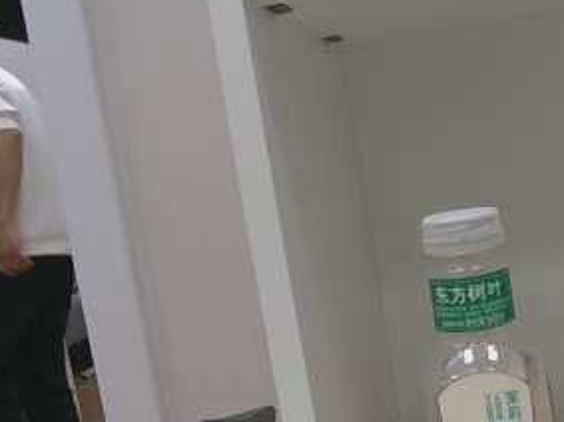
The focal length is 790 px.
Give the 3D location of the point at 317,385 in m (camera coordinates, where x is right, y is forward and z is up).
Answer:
(0.020, 0.431, -0.096)

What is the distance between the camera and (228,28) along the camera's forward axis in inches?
16.02

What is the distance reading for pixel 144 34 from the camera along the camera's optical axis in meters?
0.685

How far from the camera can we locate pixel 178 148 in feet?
2.250

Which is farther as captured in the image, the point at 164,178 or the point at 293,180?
the point at 164,178

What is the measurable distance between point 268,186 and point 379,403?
241 millimetres

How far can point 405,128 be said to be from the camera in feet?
2.050

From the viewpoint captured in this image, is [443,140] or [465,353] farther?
[443,140]

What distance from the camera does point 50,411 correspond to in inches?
92.85

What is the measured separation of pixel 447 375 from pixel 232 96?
0.579ft

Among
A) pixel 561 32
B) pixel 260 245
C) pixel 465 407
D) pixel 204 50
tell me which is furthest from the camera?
pixel 204 50

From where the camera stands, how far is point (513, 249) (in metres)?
0.610

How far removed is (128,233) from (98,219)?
0.091 ft

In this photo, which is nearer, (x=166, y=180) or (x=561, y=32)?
(x=561, y=32)

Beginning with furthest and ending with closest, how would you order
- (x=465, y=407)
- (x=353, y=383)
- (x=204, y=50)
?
(x=204, y=50) > (x=353, y=383) > (x=465, y=407)

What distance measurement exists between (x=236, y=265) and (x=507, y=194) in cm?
23.6

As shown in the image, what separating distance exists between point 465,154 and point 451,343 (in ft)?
0.877

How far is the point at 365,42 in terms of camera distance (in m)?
0.621

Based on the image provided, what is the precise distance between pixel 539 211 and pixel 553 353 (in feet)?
0.382

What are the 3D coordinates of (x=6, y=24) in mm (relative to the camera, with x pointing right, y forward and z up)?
(-1924, 6053, 1323)

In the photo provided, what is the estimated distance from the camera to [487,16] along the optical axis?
56.9cm

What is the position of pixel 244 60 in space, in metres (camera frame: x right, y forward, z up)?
(-0.018, 0.406, 0.075)

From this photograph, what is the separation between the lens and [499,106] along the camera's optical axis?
23.74 inches
